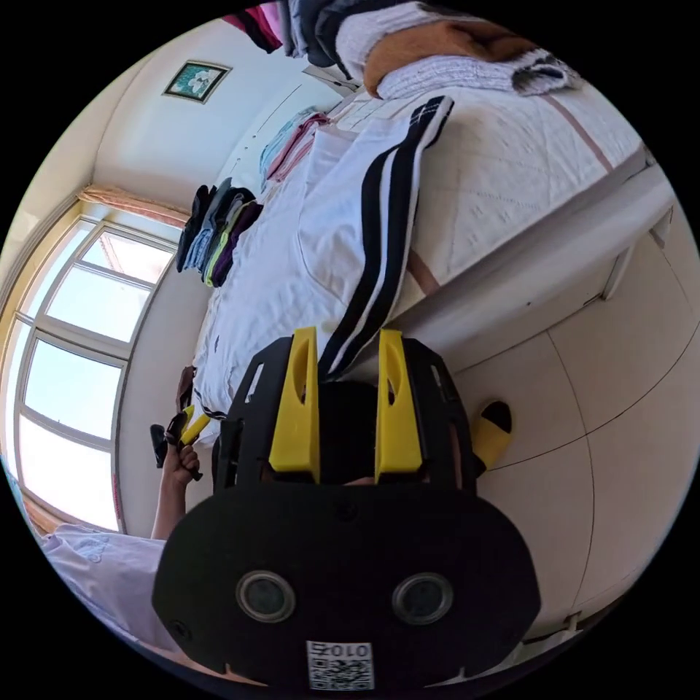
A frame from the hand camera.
Q: How far from the camera would you say the point at 260,337 is? No need to be exact. Reply in plain English.
A: Looks like 0.24 meters.
Q: How far from the camera would you say the point at 424,180 is? No need to be exact. Reply in plain English.
A: Looks like 0.11 meters.
Q: How far from the camera would you say the point at 386,423 is? No need to be exact. Reply in plain English.
A: Looks like 0.07 meters.
Q: How far from the camera would you say the point at 218,261 is? No need to be exact. Reply in plain English.
A: Looks like 0.73 meters.
Q: How far from the camera would you say the point at 405,208 is? No need to be exact. Reply in plain English.
A: Looks like 0.10 meters.
Q: How far from the camera would you say the point at 284,296 is? No need to be exact. Reply in plain English.
A: Looks like 0.20 meters.
